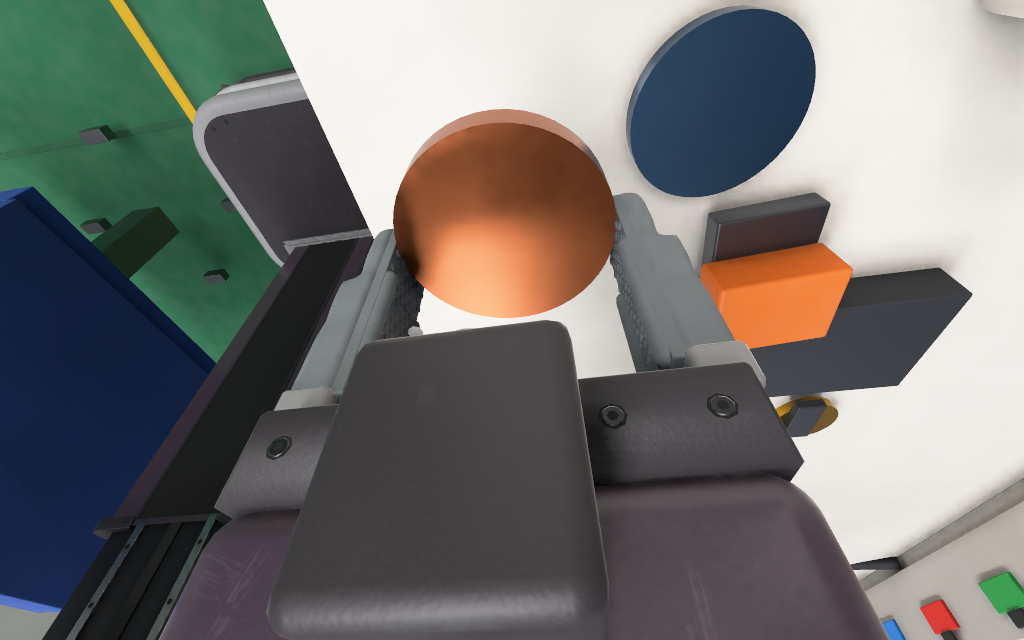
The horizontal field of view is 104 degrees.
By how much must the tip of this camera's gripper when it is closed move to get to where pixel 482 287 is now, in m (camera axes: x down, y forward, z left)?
(0.017, 0.000, 0.010)

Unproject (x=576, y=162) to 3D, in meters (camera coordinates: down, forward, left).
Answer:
(-0.047, 0.122, -0.019)

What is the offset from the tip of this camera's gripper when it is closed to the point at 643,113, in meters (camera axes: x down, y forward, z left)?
(-0.085, 0.068, -0.073)

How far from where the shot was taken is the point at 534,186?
0.417ft

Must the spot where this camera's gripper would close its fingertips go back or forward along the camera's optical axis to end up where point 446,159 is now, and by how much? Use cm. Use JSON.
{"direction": "back", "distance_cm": 3.4}

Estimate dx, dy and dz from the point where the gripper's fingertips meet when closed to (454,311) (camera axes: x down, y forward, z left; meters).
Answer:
(0.022, 0.187, 0.048)

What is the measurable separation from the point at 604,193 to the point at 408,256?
0.232ft

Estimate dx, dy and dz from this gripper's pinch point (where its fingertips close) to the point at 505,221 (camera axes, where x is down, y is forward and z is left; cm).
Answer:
(-0.4, -2.0, 0.1)

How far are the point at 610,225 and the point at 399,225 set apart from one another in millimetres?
71

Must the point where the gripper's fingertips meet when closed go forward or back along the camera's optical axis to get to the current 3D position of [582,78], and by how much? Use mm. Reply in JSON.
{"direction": "forward", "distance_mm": 67}

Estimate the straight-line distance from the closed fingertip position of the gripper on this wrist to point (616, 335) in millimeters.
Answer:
233

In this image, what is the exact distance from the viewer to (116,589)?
1.529ft

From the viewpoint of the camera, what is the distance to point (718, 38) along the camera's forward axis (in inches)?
7.86

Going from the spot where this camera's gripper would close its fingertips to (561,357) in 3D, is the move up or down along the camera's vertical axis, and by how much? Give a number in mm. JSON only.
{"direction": "down", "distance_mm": 34}

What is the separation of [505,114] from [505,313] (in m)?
0.074

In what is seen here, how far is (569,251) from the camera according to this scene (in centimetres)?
14.4

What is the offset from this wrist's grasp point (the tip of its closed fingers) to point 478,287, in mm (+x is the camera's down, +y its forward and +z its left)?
(17, 0, 12)

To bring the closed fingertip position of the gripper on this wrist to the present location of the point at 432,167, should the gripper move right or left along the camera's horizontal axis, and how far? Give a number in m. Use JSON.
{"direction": "left", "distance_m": 0.023}

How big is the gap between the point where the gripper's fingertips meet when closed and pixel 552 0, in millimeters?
136

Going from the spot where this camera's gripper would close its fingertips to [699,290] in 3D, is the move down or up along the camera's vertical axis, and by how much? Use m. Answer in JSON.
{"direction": "down", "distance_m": 0.022}
